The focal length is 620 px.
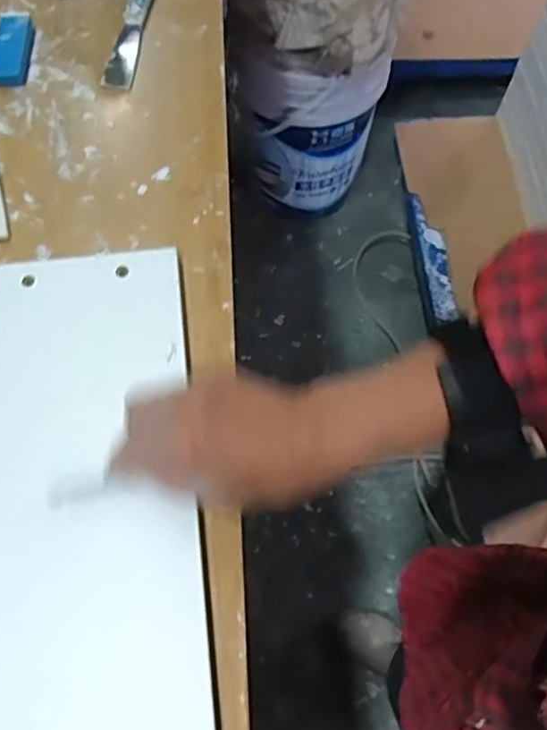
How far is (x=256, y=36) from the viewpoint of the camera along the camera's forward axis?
3.415 feet

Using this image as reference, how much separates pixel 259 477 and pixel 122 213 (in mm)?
251

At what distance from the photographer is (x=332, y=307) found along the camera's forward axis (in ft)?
4.342

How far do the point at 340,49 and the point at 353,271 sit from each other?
470 mm

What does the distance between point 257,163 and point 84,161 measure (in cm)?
83.3

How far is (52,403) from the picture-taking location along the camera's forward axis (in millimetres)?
378

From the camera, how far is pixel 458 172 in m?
1.316

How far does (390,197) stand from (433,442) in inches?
49.25

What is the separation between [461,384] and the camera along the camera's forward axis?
296mm

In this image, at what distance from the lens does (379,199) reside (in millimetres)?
1454

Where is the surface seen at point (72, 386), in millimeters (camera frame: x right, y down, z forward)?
(-126, 13, 384)

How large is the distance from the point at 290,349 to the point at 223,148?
0.791m

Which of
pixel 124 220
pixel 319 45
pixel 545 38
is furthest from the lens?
pixel 545 38

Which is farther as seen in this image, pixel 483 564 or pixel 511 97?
pixel 511 97

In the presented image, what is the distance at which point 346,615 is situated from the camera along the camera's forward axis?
1.059m

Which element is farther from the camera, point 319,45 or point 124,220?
point 319,45

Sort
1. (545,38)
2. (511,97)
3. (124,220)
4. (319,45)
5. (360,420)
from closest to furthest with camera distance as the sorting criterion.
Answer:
(360,420)
(124,220)
(319,45)
(545,38)
(511,97)

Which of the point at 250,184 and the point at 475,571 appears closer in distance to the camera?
the point at 475,571

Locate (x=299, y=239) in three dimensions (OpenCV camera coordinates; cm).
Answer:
(5.6, -27.3, 138.6)

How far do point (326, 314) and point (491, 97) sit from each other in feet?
2.358

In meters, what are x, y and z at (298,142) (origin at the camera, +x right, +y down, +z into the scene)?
(0.045, -0.406, 1.178)

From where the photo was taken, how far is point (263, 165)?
4.171 feet

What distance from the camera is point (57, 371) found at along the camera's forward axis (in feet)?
1.277
